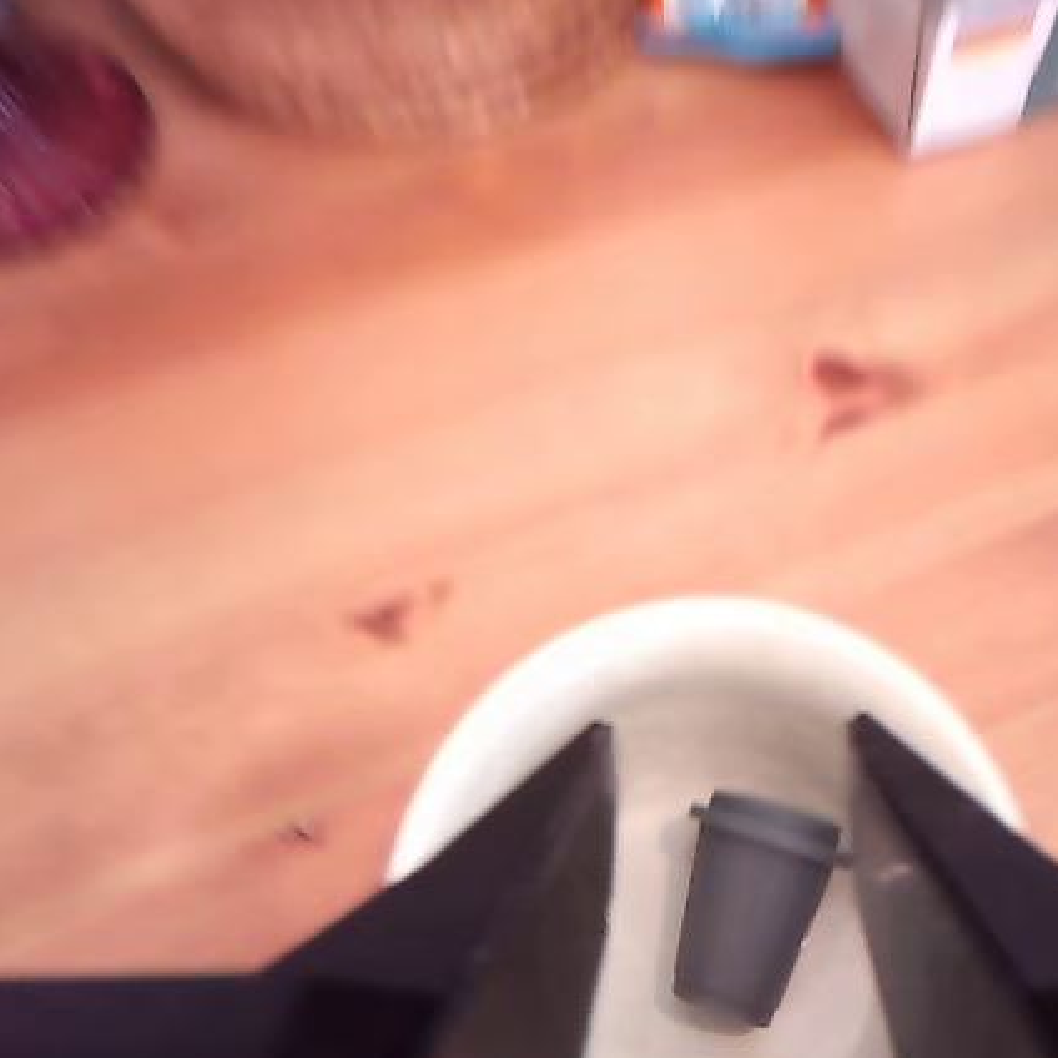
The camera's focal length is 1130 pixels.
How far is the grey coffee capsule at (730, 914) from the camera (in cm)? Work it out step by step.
Physical size ≈ 4.2 cm
Edges: (687, 1001), (784, 807)
Size in the image = √((784 − 687)² + (1001 − 807)²) = 217 px
Depth = focal length × physical size ÷ size in the image = 1130 × 4.2 ÷ 217 = 21.9 cm
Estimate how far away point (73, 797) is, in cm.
25.4
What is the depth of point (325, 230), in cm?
31.9
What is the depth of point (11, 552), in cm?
27.8
